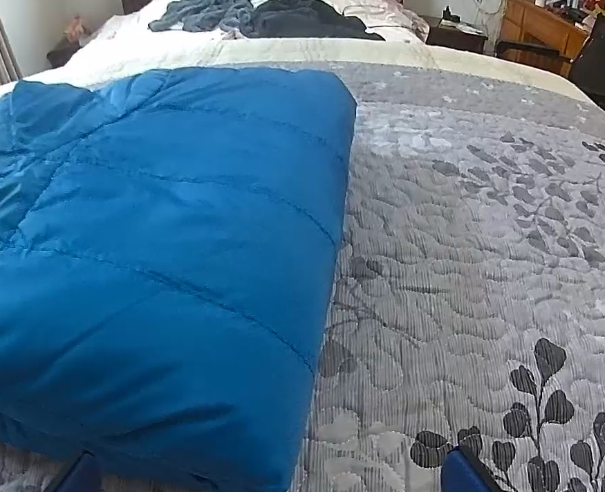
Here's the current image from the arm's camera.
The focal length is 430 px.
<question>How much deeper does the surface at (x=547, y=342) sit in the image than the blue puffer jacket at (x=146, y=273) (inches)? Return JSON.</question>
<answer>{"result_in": 3.7}</answer>
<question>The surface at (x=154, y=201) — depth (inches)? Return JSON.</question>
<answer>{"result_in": 6.7}</answer>
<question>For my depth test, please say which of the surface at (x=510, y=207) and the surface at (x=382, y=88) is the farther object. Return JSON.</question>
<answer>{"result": "surface at (x=382, y=88)"}</answer>
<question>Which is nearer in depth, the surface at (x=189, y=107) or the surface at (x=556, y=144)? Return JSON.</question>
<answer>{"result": "surface at (x=189, y=107)"}</answer>
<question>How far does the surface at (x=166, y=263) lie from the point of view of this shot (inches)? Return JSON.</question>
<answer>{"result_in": 5.8}</answer>
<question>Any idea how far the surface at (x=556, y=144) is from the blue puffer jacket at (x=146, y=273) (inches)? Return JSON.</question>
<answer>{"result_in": 19.0}</answer>
